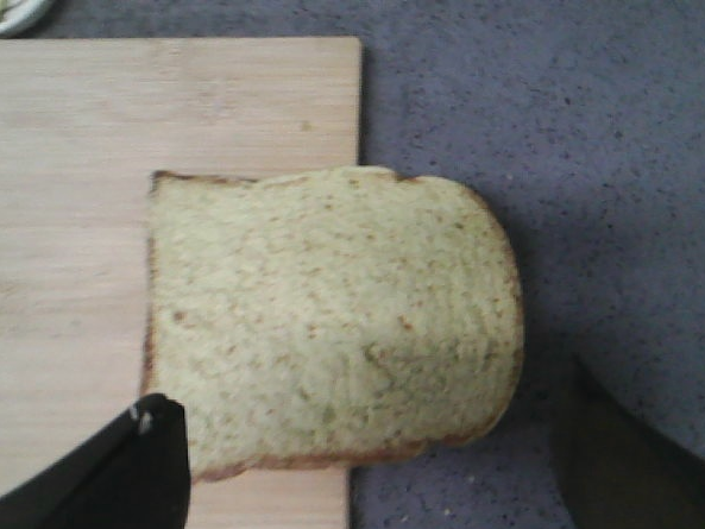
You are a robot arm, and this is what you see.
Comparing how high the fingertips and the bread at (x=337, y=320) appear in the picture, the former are lower.
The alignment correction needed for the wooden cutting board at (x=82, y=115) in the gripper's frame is 4.8 in to the left and 1.7 in up.
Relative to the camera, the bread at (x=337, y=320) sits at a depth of 8.8 in.
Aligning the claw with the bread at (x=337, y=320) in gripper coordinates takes 0.4 in to the left and 1.0 in down.
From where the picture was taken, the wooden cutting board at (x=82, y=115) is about 10.1 in away.
